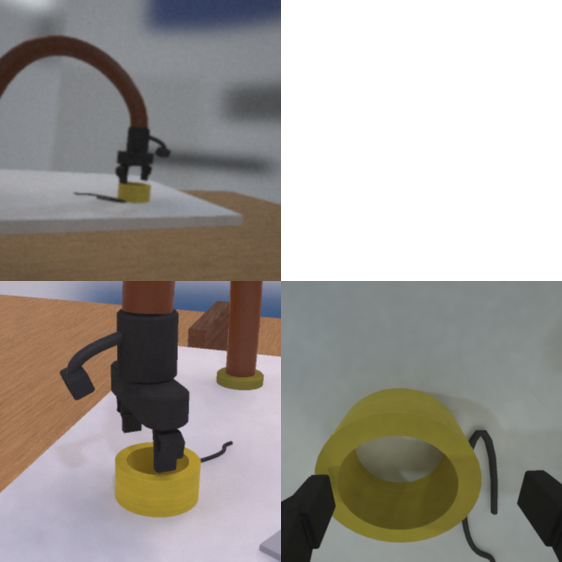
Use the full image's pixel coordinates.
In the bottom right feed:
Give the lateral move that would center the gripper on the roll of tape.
Left by 1.4 centimetres.
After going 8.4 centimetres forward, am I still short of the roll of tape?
Nope.
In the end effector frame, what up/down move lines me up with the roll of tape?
Down by 4.6 centimetres.
